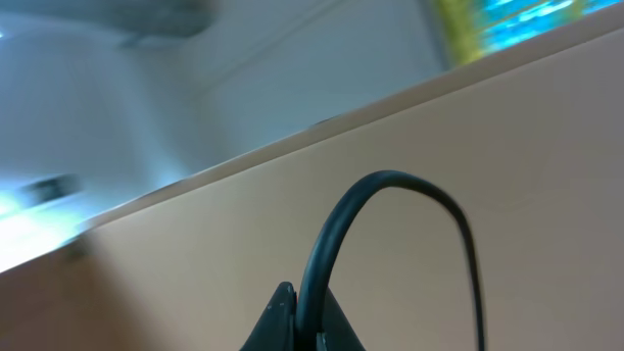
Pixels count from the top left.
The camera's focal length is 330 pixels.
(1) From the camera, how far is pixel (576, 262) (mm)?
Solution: 498 millimetres
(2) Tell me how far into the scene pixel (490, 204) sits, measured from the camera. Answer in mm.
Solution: 529 millimetres
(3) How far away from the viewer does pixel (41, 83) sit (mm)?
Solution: 2375 millimetres
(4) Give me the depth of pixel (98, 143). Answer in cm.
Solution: 256.4 centimetres
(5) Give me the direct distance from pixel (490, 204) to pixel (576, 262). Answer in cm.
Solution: 14.3 centimetres
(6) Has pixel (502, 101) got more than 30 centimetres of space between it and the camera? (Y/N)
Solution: Y
